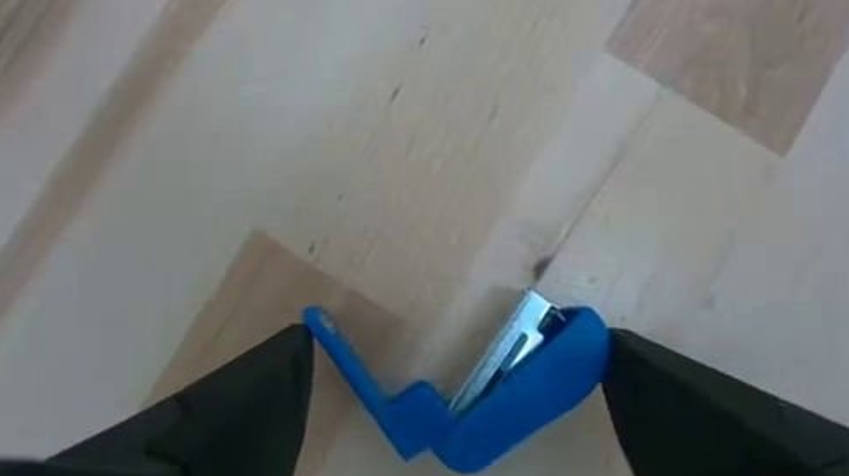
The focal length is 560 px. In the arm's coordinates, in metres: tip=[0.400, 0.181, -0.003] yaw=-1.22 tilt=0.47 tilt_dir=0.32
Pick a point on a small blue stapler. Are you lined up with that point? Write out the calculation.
Small blue stapler: pixel (461, 398)
Where the gripper would land: (456, 347)
Offset right in the image ≈ 0.001 m
Offset up in the image ≈ -0.010 m
Image right, in the arm's axes = (cos(yaw), sin(yaw)) = (cos(-1.22), sin(-1.22)) = (0.344, -0.939)
Image up, in the arm's axes = (-sin(yaw), cos(yaw)) = (0.939, 0.344)
Move = offset right * image right + offset up * image up = 0.001 * (0.344, -0.939) + (-0.010) * (0.939, 0.344) = (-0.009, -0.004) m
Goal = tip + move = (0.400, 0.181) + (-0.009, -0.004) = (0.391, 0.177) m
Distance to move = sqrt((-0.009)^2 + (-0.004)^2) = 0.010 m
Lined up (within 0.02 m)? 0.010 < 0.02, so yes
